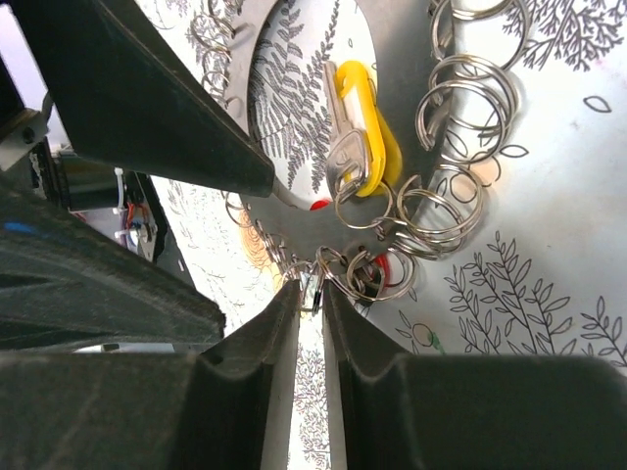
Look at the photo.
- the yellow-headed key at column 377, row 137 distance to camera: 120 mm
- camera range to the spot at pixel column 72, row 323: 95 mm
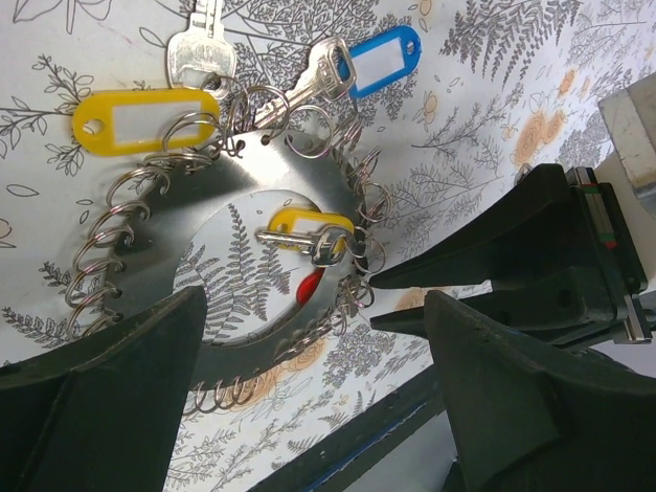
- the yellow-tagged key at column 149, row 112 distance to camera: 137 mm
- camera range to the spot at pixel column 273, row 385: 259 mm
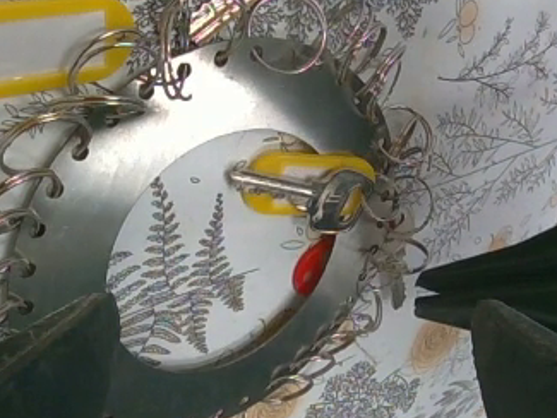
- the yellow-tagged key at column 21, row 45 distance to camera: 153 mm
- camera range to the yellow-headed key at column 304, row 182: 223 mm
